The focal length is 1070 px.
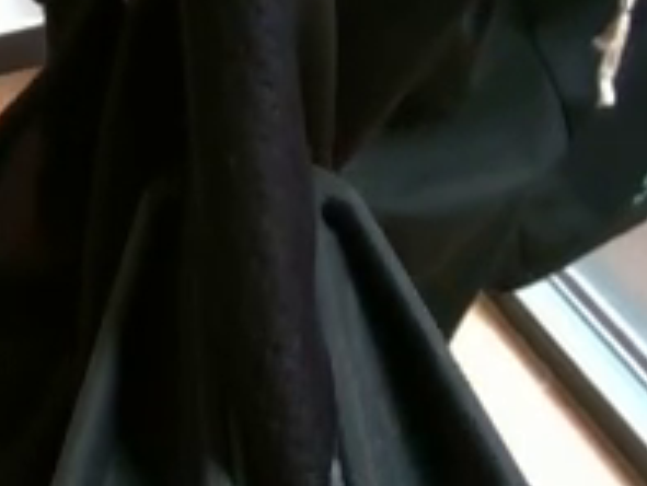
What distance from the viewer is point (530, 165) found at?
641 mm

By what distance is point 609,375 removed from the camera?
4.978ft

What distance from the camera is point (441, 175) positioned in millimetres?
622

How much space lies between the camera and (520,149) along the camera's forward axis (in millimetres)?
634

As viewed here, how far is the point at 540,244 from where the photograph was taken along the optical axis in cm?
72.5

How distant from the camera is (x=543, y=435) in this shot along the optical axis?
1.461 m

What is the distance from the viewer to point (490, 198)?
63.4cm

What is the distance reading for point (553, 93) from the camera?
63.4 cm

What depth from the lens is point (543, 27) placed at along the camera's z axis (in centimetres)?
59.7
